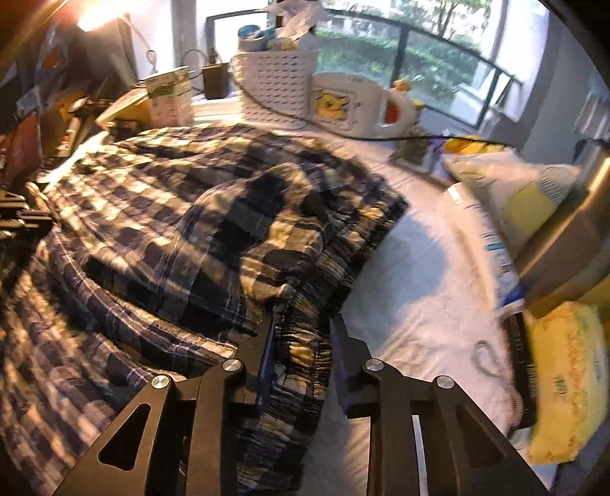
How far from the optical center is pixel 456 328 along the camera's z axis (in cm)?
12.7

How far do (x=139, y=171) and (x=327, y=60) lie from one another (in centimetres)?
185.2

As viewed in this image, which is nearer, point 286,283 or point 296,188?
point 286,283

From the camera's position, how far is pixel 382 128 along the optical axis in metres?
0.257

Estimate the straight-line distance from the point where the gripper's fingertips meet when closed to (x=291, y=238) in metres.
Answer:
0.050

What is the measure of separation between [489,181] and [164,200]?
0.886ft

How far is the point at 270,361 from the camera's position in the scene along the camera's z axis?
0.088m

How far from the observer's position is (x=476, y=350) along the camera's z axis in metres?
0.117

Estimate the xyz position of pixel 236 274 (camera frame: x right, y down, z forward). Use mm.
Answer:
(-37, 7, 126)

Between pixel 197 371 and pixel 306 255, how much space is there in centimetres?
8.2

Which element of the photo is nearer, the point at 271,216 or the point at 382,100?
the point at 271,216

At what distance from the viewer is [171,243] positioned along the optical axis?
0.449ft

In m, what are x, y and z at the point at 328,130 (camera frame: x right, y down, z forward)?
(0.034, -0.168, 0.267)

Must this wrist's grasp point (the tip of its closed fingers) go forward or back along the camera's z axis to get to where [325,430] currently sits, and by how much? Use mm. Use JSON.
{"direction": "back", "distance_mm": 34}

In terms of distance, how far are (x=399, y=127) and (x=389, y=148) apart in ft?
0.111

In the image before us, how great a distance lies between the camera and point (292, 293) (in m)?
0.113

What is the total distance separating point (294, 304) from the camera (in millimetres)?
113

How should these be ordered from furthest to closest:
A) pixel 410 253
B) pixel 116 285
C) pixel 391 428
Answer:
pixel 410 253 → pixel 116 285 → pixel 391 428

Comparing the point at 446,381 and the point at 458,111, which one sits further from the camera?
the point at 458,111

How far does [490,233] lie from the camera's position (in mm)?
147

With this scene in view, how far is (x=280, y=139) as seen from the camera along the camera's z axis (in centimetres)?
19.3

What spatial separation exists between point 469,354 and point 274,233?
14.9 cm

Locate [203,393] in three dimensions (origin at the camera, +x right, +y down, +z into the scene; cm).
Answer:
(-3.1, 4.2, 6.1)

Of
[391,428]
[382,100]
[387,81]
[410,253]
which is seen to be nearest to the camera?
[391,428]

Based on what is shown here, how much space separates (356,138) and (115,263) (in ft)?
0.961

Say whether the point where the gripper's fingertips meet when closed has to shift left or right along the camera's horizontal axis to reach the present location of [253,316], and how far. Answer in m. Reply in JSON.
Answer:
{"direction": "left", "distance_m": 0.026}

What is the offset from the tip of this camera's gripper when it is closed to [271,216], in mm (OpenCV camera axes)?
(-20, -64, 14)
